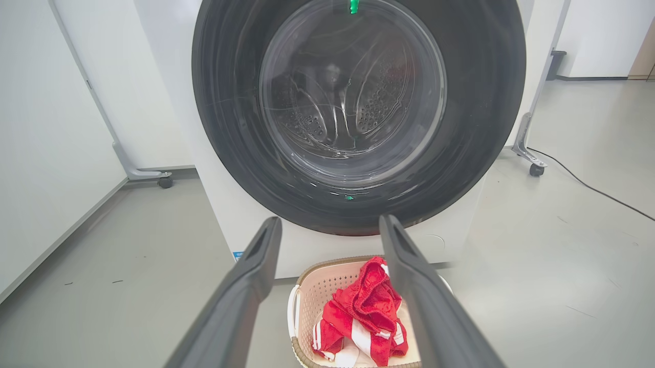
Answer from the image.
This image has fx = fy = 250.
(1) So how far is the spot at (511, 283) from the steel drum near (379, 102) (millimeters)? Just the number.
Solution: 552
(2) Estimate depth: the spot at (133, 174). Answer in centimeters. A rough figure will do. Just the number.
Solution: 115
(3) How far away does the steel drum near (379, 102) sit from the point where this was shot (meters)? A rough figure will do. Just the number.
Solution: 0.46
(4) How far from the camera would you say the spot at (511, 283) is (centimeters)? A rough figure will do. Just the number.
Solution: 61
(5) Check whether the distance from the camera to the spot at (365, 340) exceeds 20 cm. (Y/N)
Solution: Y
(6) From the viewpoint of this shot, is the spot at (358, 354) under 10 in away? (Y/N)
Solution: N
